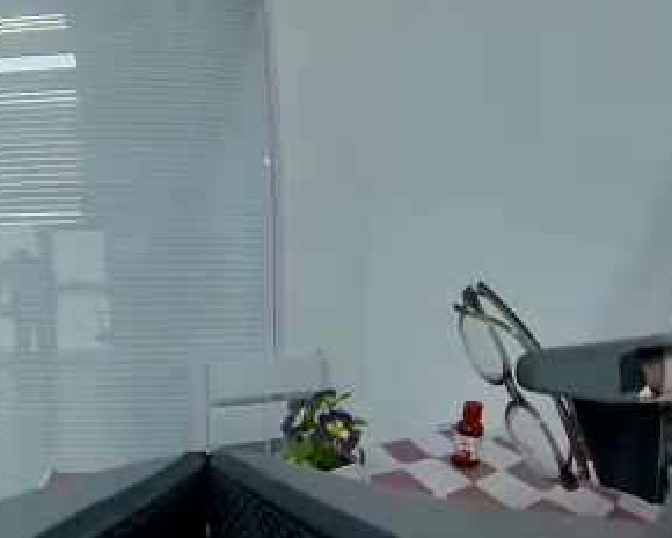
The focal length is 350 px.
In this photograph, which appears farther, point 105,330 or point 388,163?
point 388,163

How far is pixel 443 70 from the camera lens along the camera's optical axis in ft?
2.600

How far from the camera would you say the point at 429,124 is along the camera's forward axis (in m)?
0.847

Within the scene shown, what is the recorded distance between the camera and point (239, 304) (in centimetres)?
91.7

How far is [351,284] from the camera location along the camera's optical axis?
1.048 metres

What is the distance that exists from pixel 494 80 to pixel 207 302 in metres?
0.827

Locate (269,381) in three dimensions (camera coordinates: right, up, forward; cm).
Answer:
(-16.2, -29.6, 88.7)

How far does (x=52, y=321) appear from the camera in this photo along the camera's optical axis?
2.212 ft

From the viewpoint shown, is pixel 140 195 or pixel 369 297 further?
pixel 369 297

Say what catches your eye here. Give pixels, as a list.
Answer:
- thin wire-framed glasses [485, 330]

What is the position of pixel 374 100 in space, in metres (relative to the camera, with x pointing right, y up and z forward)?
(0.131, 0.488, 1.025)

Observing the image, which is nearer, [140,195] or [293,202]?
[140,195]

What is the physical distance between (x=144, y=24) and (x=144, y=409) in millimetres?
1111

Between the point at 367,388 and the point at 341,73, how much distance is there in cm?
95.9

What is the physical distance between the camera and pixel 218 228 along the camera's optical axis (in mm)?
892

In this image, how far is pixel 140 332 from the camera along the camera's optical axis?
0.787 metres

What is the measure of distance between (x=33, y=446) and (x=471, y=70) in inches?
55.47

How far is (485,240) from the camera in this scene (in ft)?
2.392
